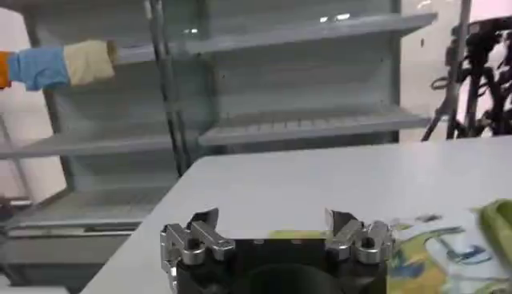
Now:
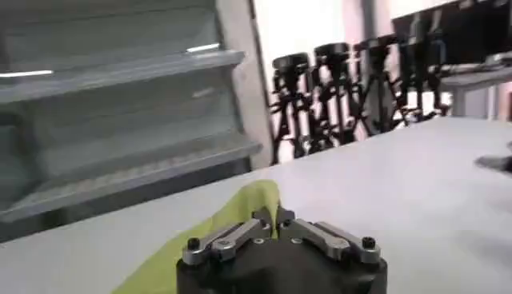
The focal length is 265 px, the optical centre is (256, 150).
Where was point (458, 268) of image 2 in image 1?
out of view
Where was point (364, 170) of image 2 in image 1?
out of view
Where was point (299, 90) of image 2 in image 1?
[488, 64]
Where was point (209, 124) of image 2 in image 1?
[362, 91]
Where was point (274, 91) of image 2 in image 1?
[446, 63]
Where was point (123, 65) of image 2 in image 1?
[294, 24]
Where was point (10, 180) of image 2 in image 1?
[202, 113]
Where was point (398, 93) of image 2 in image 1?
out of view
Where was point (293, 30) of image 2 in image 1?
out of view
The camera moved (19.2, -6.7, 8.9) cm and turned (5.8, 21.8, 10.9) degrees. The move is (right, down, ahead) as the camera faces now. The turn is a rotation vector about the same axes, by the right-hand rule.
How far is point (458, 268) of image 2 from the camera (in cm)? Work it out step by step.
Same point in image 1: out of view, so can't triangulate
Depth ≈ 24.6 cm
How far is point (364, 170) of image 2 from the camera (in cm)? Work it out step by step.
Same point in image 1: out of view, so can't triangulate
Depth ≈ 49.6 cm
